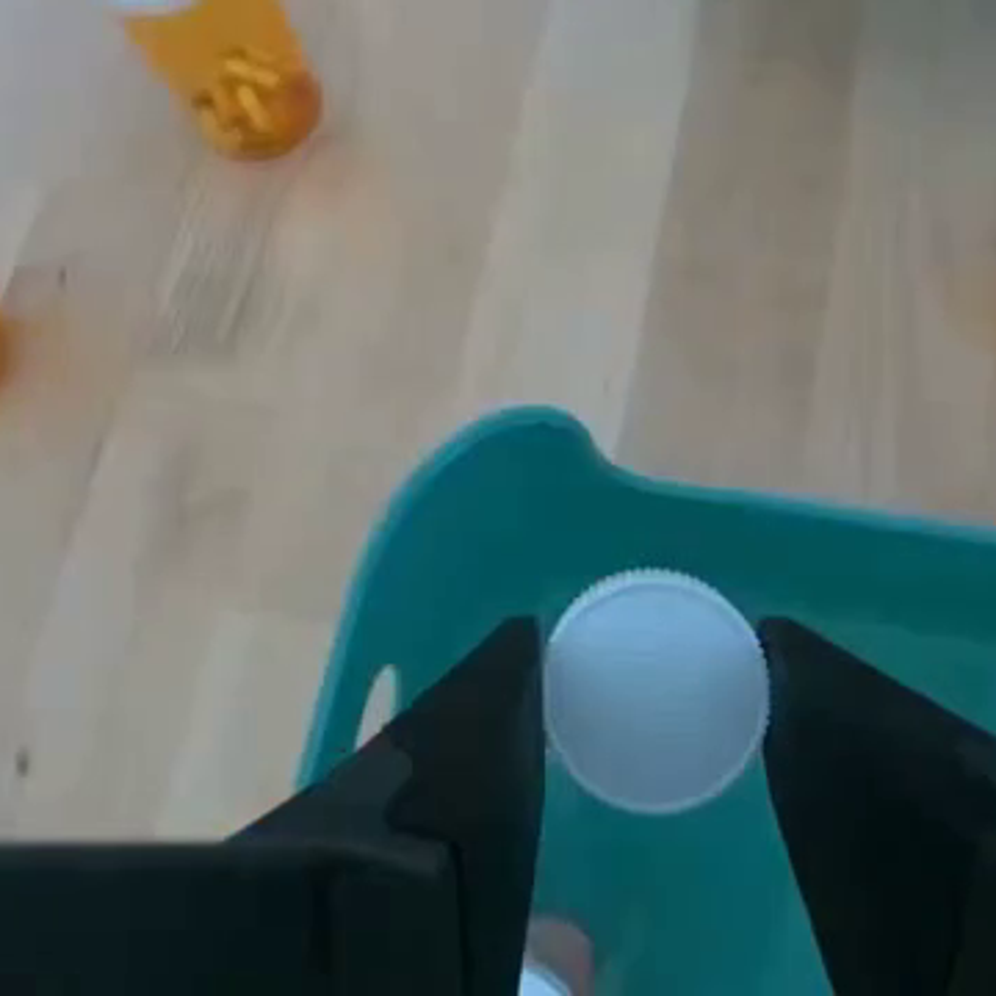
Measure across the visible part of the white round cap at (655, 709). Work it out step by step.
Actual size ≈ 2.6 cm
Edge pixels: (655, 571), (655, 812)
Size in the image = 812 - 571 = 241 px
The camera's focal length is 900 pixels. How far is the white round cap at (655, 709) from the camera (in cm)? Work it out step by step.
Depth = focal length · actual size / size in the image = 900 · 2.6 / 241 = 9.7 cm
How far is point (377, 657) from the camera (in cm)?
15.3
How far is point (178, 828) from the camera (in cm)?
21.6
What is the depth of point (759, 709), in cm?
9.8
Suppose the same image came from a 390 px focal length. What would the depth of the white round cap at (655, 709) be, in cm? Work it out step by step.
Depth = focal length · actual size / size in the image = 390 · 2.6 / 241 = 4.2 cm
